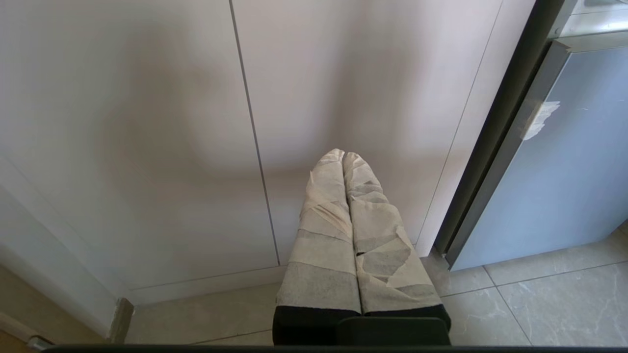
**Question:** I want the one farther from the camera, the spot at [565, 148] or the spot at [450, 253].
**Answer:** The spot at [450, 253]

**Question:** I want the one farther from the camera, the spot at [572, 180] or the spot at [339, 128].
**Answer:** The spot at [572, 180]

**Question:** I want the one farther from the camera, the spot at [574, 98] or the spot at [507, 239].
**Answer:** The spot at [507, 239]

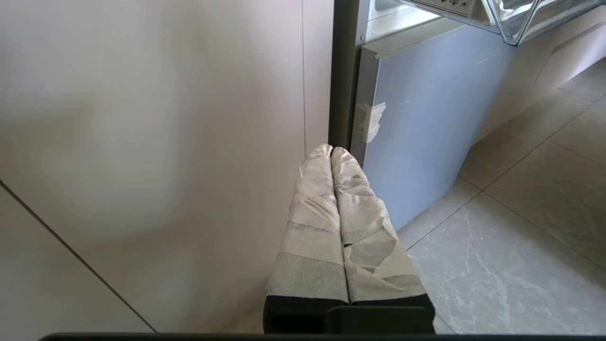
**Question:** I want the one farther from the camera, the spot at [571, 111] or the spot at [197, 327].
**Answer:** The spot at [571, 111]

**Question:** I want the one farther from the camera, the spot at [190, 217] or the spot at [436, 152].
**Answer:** The spot at [436, 152]

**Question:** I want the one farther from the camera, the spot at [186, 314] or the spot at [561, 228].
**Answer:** The spot at [561, 228]

